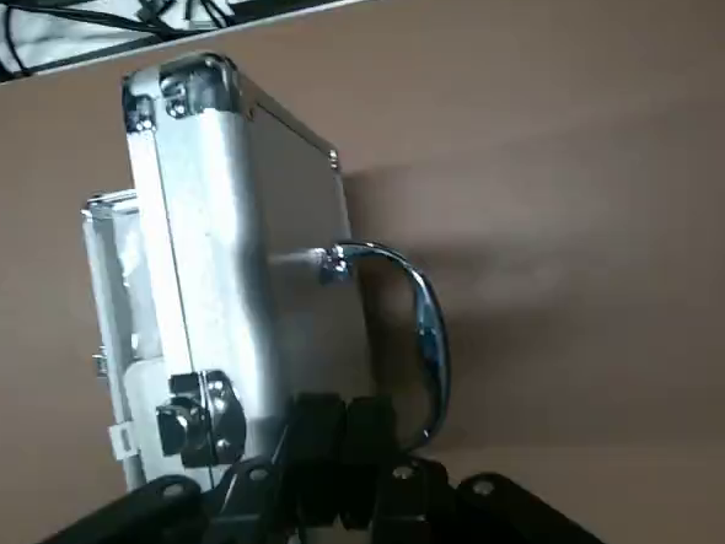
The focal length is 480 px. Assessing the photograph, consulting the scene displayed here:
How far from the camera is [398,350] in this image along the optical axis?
17.06 inches

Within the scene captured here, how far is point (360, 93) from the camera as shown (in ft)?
1.408

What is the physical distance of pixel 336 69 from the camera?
1.420 ft

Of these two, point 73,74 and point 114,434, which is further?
point 73,74

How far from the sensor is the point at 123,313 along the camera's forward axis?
0.367m

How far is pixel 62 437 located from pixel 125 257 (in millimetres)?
260

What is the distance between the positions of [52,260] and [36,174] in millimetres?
90

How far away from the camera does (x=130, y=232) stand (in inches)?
14.50

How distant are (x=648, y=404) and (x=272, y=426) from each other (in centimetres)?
36.9

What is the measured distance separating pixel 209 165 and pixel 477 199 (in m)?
0.301

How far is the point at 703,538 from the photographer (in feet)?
1.275

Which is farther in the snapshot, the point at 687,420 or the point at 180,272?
the point at 687,420

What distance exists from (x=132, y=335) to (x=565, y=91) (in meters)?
0.405

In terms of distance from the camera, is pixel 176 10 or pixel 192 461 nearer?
pixel 192 461

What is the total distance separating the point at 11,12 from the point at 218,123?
20.01 inches

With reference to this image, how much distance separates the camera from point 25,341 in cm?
50.4

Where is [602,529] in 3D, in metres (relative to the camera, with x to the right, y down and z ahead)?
(0.209, 0.225, 0.404)

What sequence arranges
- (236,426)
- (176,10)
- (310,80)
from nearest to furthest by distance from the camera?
(236,426), (310,80), (176,10)

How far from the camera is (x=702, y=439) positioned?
1.266ft

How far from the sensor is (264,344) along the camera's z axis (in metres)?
0.153

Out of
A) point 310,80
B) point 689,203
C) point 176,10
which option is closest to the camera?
point 689,203

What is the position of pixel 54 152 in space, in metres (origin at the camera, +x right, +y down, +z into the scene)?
(-0.313, -0.121, 0.489)

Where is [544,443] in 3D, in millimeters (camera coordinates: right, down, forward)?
(160, 151, 410)
